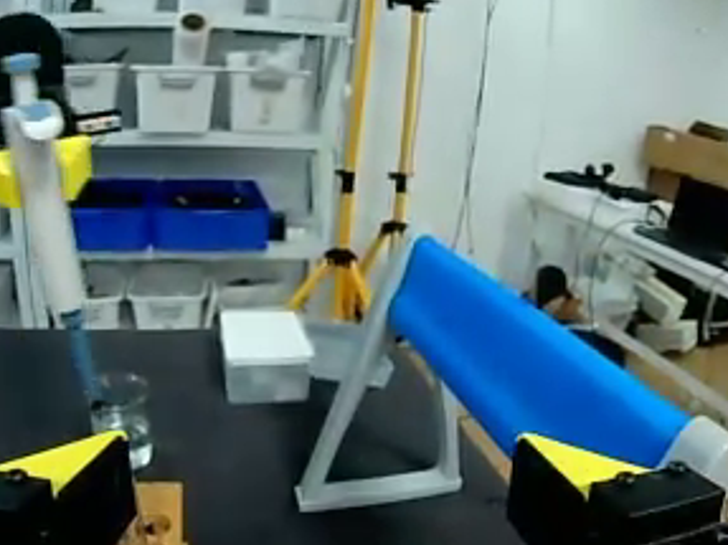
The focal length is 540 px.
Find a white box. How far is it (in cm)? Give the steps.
Position in the image: (267, 346)
Opposite edges: (225, 358), (313, 354)
Size in pixels = sqrt((313 - 225)**2 + (358 - 354)**2) = 88 px
Actual size ~ 10.5 cm
Depth = focal length * actual size / size in pixels = 540 * 10.5 / 88 = 64.4 cm
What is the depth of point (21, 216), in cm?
175.0
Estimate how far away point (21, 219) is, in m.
1.751
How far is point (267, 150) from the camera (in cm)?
241.9
